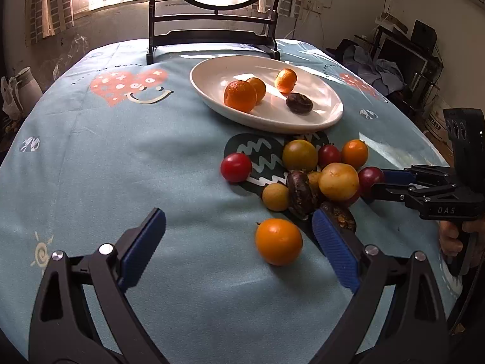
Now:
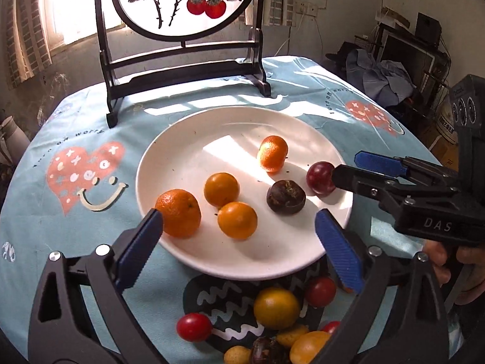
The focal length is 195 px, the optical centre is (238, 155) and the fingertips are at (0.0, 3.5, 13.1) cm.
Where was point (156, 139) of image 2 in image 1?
[200, 63]
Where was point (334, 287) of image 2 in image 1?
[338, 152]
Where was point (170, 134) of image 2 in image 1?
[209, 63]
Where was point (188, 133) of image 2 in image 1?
[222, 66]
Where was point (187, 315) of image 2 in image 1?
[232, 154]
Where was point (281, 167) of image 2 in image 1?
[292, 88]
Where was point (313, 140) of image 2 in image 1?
[313, 82]
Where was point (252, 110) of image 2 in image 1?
[269, 60]
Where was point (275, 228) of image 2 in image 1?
[292, 119]
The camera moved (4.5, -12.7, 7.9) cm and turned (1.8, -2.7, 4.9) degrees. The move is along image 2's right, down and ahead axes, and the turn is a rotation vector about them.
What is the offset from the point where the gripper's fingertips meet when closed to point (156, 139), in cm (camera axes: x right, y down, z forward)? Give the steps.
Match in image 1: (200, 63)
Lens distortion: too large to triangulate
Depth by eye ≈ 24.4 cm
Right of the camera ≈ -11.0 cm
Down from the camera ≈ -2.0 cm
From the fingertips = (right, down, depth) - fingertips = (-11.0, -2.0, 24.4) - (0.0, 3.5, 13.1) = (-11.0, -5.5, 11.3) cm
Between the fingers? no
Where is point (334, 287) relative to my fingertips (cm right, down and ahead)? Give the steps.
Match in image 1: (338, 152)
Lens distortion: too large to triangulate
Depth by eye ≈ 13.1 cm
Right of the camera ≈ 8.8 cm
Down from the camera ≈ 12.1 cm
From the fingertips = (right, down, depth) - fingertips = (8.8, 12.1, 13.1) - (0.0, 3.5, 13.1) = (8.8, 8.6, 0.0) cm
Between the fingers? no
